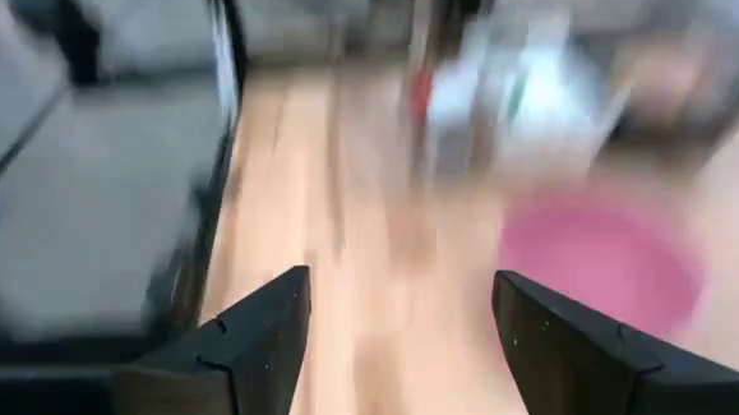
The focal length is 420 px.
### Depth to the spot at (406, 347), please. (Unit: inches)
14.1 inches

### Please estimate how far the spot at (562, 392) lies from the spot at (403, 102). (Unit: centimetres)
57.7 centimetres

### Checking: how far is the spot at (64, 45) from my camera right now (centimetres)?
61.8 centimetres

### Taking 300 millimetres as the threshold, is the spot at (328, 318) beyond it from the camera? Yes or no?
yes

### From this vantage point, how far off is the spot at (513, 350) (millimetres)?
93 millimetres

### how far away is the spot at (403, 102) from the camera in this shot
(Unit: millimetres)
620 millimetres

